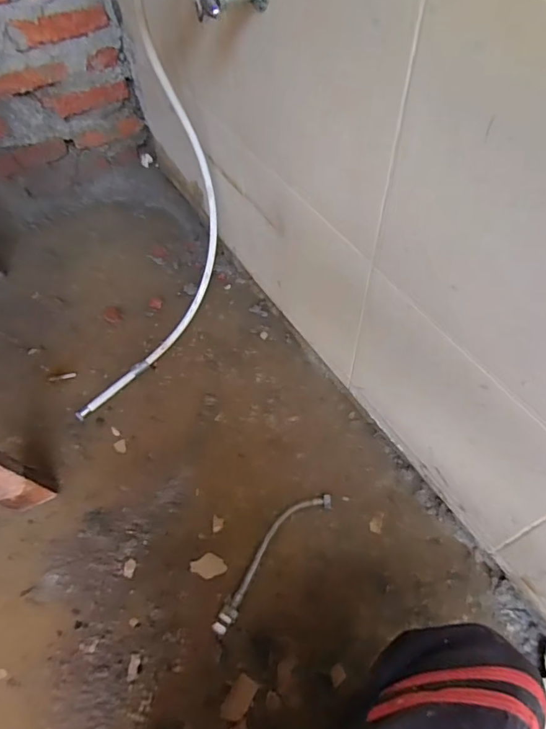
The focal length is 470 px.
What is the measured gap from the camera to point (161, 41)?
75.0 centimetres

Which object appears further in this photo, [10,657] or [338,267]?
[10,657]

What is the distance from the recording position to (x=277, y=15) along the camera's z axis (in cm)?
47.8

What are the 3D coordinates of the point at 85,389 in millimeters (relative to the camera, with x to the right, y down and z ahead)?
(-343, 37, 926)

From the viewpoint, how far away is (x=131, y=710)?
682 millimetres

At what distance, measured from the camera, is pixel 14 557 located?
2.559 ft

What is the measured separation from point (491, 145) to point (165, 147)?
0.893m

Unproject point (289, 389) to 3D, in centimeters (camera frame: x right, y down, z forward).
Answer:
(3.6, 4.1, 91.0)

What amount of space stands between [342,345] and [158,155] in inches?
28.13

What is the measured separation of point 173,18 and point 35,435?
28.57 inches

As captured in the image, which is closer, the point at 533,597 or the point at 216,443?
the point at 533,597

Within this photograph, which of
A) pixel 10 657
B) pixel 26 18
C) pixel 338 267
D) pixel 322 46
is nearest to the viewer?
pixel 322 46

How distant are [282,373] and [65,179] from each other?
73.4cm

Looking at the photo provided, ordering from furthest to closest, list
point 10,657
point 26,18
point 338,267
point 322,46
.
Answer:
point 26,18 → point 10,657 → point 338,267 → point 322,46

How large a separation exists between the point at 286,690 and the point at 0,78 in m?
1.159

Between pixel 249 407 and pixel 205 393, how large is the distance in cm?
8.8

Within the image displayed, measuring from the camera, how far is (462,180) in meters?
0.389

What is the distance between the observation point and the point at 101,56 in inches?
38.40

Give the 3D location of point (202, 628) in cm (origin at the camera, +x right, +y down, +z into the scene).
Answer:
(-9.2, 35.7, 72.0)

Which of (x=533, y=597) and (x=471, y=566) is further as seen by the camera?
(x=471, y=566)

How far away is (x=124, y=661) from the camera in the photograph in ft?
2.318

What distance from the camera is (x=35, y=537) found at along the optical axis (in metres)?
0.797

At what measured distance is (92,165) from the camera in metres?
1.148
